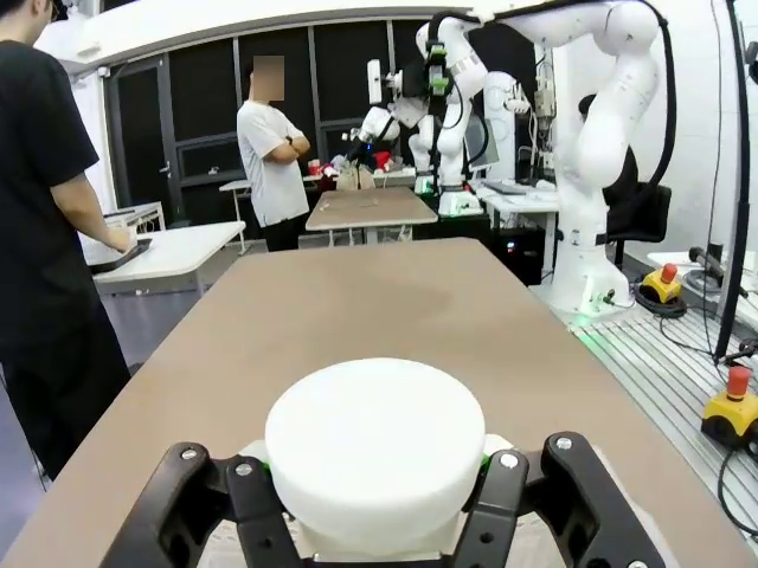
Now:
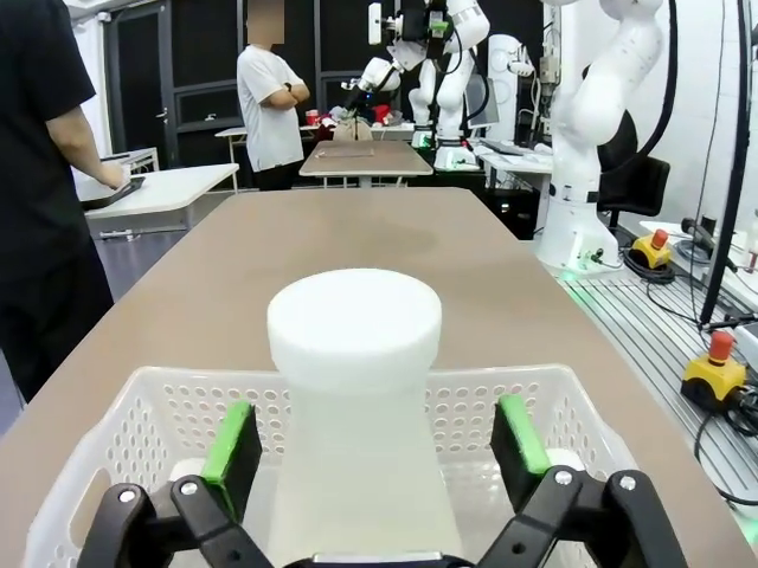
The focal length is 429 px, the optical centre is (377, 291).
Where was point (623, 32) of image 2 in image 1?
[620, 68]
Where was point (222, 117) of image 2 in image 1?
[224, 170]
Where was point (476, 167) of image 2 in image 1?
[480, 210]
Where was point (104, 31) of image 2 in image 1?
[105, 86]
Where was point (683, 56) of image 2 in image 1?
[676, 77]
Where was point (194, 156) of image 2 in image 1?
[199, 210]
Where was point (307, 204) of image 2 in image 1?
[316, 265]
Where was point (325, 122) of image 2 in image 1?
[327, 172]
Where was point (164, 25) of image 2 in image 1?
[163, 79]
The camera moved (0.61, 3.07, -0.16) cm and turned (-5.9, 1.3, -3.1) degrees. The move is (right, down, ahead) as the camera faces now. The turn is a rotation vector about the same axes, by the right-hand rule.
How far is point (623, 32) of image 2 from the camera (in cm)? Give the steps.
In image 1: (620, 68)
Lens distortion: too large to triangulate
Depth by eye: about 66.8 cm
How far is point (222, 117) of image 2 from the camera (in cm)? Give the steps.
In image 1: (224, 170)
Lens distortion: too large to triangulate
Depth by eye: about 445.5 cm
